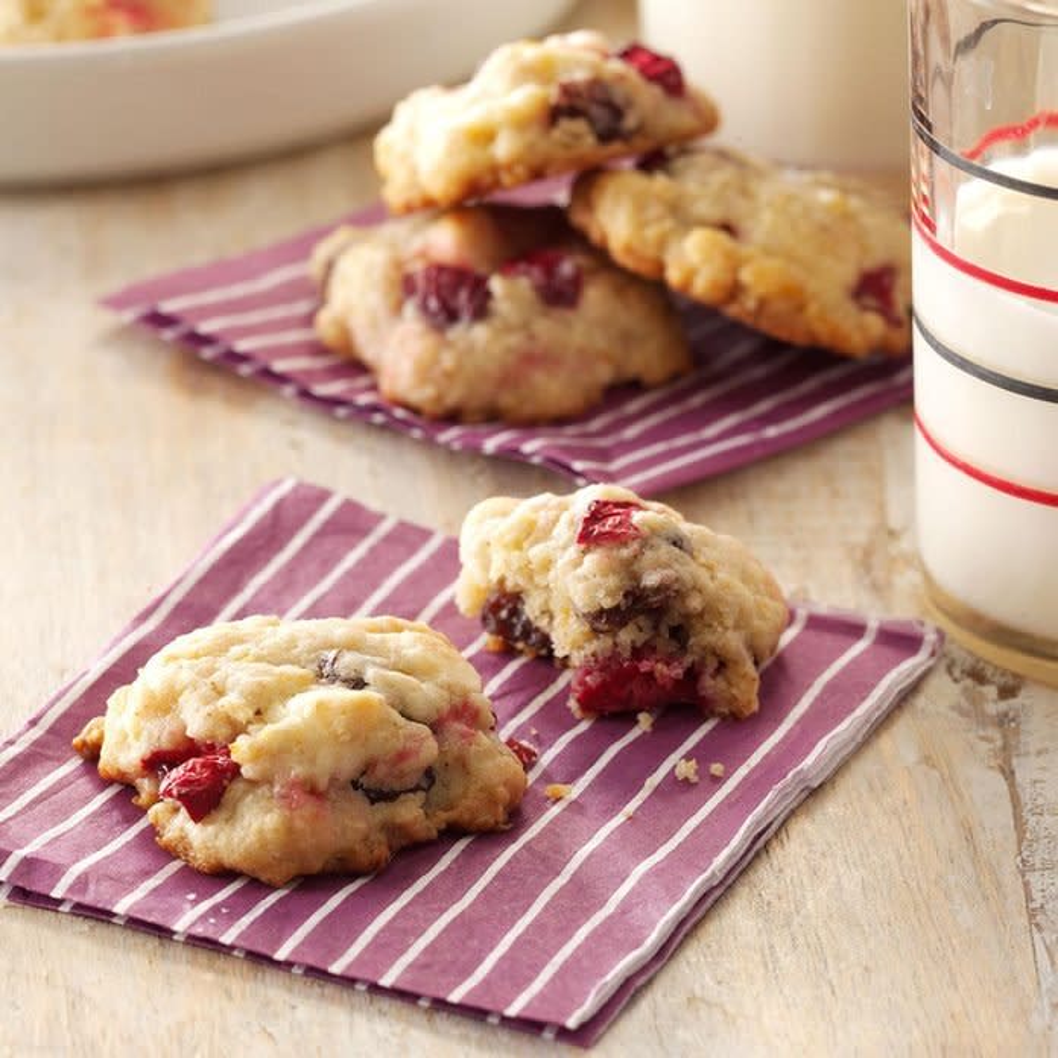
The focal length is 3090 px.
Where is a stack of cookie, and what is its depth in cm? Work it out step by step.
Pixel: (541, 265)
Edges: (313, 256), (906, 228)
Size in the image = √((906 − 313)² + (256 − 228)²) = 594 px
Real size ≈ 10.8 cm
Depth = focal length × real size / size in the image = 3090 × 10.8 / 594 = 56.2 cm
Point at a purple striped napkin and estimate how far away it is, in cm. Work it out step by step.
Pixel: (586, 450)
Edges: (111, 304), (908, 395)
Size in the image = √((908 − 111)² + (395 − 304)²) = 802 px
Real size ≈ 15.1 cm
Depth = focal length × real size / size in the image = 3090 × 15.1 / 802 = 58.2 cm
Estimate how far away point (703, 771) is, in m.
0.469
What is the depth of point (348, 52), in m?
0.649
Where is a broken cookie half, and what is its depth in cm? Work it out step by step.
Pixel: (624, 598)
Edges: (459, 540), (772, 652)
Size in the image = √((772 − 459)² + (652 − 540)²) = 332 px
Real size ≈ 5.1 cm
Depth = focal length × real size / size in the image = 3090 × 5.1 / 332 = 47.5 cm
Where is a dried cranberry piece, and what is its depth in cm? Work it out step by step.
Pixel: (633, 684)
Edges: (573, 687), (695, 680)
Size in the image = √((695 − 573)² + (687 − 680)²) = 122 px
Real size ≈ 1.9 cm
Depth = focal length × real size / size in the image = 3090 × 1.9 / 122 = 48.1 cm
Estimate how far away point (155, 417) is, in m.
0.579
